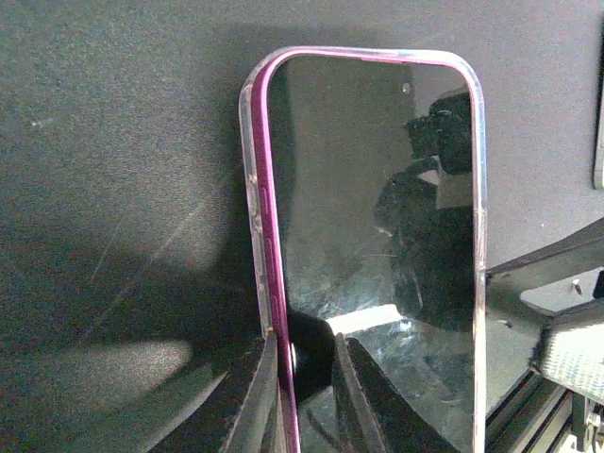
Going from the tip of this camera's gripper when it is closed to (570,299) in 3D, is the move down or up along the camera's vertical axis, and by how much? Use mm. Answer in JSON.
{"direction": "down", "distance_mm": 22}

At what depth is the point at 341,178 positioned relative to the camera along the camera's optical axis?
9.4 centimetres

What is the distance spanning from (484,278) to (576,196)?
0.719 ft

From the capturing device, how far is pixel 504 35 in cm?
18.6

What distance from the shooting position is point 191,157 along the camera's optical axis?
8.8cm

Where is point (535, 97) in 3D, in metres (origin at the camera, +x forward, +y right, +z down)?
(0.216, 0.137, -0.078)

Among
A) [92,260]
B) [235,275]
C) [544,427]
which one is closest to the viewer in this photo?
[92,260]

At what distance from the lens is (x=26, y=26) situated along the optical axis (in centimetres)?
6.7

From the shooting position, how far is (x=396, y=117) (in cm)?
10.1

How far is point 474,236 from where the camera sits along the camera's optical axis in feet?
0.39

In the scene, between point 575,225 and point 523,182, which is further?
point 575,225

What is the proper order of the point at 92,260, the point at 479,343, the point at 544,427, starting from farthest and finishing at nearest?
the point at 544,427
the point at 479,343
the point at 92,260

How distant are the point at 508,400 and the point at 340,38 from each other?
23.3cm

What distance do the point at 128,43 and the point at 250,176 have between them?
0.04 meters

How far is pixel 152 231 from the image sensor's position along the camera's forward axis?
0.274 feet

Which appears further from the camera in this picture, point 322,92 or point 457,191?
point 457,191

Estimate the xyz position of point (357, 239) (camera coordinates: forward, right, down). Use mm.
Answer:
(98, 14, 3)

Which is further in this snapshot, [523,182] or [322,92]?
[523,182]

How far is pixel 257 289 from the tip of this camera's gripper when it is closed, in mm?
22

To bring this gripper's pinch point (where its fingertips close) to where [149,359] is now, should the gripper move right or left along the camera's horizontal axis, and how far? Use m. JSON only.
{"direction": "left", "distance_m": 0.036}

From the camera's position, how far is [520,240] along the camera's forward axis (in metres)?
0.22

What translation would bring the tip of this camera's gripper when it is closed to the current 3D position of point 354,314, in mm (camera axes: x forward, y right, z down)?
(4, 13, -10)

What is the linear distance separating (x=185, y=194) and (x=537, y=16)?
233 mm

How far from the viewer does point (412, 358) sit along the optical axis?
111 mm

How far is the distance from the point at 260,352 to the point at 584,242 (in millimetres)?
115

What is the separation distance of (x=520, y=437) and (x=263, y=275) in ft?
0.81

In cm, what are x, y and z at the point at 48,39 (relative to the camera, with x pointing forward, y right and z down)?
(6.9, -4.8, -3.6)
